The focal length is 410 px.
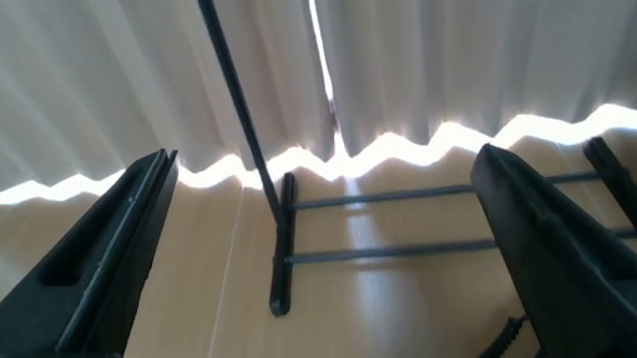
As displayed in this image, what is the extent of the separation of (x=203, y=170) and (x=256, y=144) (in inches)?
16.41

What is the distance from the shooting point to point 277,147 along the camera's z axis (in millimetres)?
1078

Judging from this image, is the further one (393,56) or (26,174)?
(26,174)

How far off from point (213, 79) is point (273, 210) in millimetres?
338

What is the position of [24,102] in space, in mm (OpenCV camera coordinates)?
(-746, -194, 971)

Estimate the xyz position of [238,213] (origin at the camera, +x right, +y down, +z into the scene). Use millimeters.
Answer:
(-199, 85, 992)

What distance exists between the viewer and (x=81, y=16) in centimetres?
83.9

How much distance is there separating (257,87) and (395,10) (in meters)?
0.349

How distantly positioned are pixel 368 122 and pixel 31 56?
2.640 ft

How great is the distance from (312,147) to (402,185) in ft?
0.821

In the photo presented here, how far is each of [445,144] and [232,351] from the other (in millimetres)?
696

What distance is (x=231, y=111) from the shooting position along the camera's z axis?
38.42 inches

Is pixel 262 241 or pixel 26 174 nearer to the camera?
pixel 262 241

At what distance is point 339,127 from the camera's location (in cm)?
101.3

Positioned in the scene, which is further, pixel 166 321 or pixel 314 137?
pixel 314 137

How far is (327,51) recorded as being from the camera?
2.849 feet

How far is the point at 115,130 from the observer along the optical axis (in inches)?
40.01

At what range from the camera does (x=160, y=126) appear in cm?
103.5

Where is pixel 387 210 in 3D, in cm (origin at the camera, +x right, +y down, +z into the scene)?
(15.4, 7.0, 93.7)

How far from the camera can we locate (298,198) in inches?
39.78

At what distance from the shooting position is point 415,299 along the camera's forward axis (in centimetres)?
77.6
